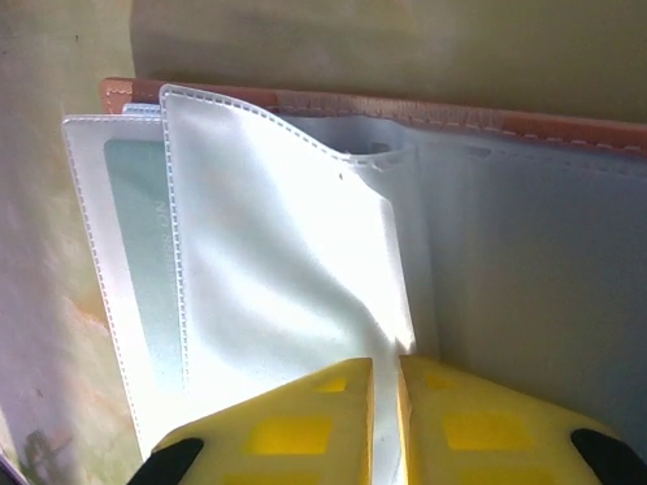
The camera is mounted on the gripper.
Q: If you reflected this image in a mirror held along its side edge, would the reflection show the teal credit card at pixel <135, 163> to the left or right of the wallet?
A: right
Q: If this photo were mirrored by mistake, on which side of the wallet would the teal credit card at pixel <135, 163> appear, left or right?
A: right
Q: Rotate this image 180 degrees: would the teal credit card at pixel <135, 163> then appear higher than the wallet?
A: no
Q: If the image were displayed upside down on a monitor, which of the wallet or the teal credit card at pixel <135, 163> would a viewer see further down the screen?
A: the teal credit card
